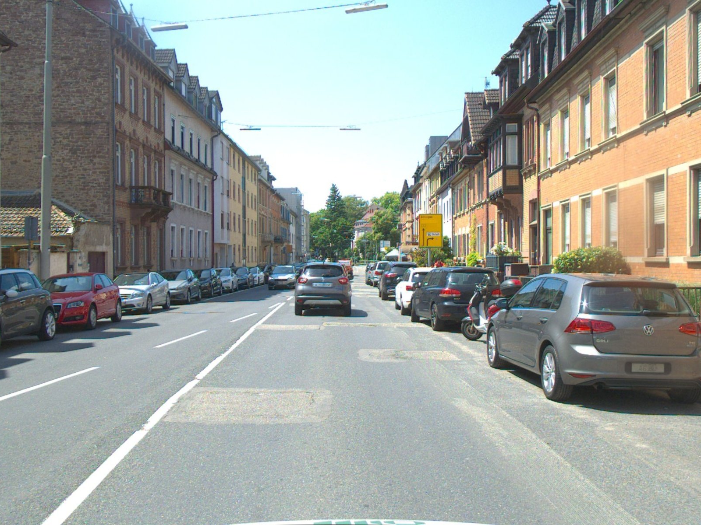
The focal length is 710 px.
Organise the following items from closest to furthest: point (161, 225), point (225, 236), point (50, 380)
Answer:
point (50, 380), point (161, 225), point (225, 236)

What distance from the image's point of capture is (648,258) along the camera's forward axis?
18088mm

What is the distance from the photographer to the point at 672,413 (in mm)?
7965

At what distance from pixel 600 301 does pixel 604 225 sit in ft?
43.3

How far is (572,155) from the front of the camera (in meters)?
24.4

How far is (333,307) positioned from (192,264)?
29.1 metres

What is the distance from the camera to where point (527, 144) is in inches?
1240

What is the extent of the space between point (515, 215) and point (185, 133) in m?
23.2

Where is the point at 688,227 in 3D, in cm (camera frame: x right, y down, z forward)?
(746, -74, 1583)

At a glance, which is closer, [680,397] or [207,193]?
[680,397]

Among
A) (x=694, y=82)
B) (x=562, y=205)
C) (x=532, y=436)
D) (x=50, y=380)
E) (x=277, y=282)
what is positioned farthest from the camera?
(x=277, y=282)

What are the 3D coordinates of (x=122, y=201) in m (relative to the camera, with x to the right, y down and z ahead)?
(-11.01, -2.83, 33.92)

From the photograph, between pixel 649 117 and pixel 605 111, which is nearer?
pixel 649 117

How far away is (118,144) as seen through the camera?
33.3m

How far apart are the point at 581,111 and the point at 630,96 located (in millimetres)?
4417

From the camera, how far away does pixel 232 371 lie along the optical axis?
1052cm

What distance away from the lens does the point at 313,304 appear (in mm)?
20845

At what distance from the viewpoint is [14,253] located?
23.8 m

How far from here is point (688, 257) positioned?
15.9 m

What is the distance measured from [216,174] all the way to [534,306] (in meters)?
48.2

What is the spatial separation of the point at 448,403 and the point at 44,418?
14.8 feet

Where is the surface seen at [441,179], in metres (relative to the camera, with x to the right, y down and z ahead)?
(8.61, -7.55, 67.46)
